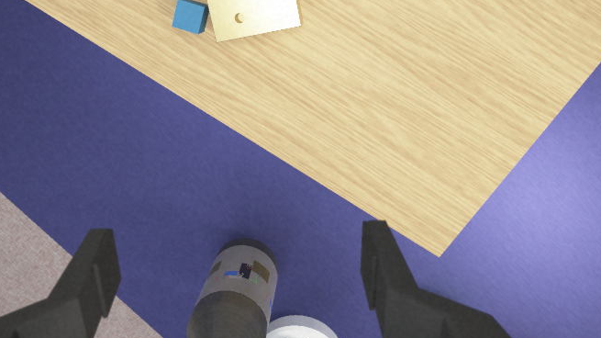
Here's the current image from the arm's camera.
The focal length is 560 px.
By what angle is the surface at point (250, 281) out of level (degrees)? 90 deg.
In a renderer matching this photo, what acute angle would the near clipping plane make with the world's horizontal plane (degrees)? 20 deg.
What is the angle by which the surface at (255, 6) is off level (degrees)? 0 deg.
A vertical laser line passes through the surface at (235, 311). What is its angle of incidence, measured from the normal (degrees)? 59 deg.
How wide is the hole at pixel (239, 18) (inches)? 0.3 in.
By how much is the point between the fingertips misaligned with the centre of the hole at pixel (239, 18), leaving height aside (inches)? 2.5 in.
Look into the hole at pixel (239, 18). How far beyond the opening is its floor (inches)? 0.6 in.
